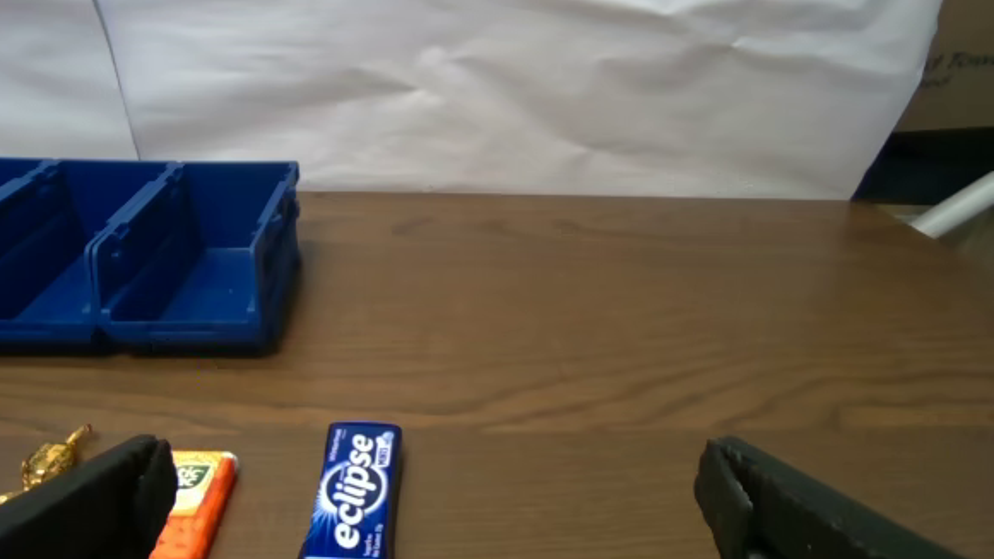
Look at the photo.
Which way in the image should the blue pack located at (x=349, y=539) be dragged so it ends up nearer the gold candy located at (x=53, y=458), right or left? Left
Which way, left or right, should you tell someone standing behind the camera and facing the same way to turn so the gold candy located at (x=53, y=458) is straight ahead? Left
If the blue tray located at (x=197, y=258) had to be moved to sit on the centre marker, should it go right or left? Right
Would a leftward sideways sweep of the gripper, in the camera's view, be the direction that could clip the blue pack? Yes
